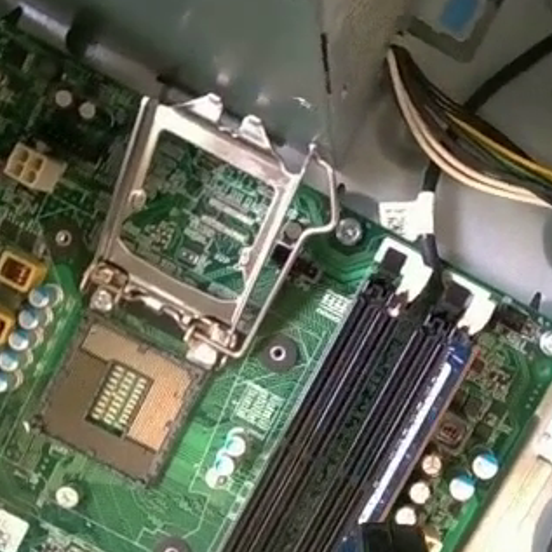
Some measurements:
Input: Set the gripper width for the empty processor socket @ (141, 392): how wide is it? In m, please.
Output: Approximately 0.04 meters.
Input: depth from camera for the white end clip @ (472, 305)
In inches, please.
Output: Approximately 8 inches.
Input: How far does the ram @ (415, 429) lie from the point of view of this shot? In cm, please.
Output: Approximately 20 centimeters.
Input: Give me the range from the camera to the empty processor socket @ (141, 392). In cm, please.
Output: Approximately 22 centimeters.
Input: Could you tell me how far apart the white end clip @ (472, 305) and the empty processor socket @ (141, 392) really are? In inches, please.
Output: Approximately 4 inches.
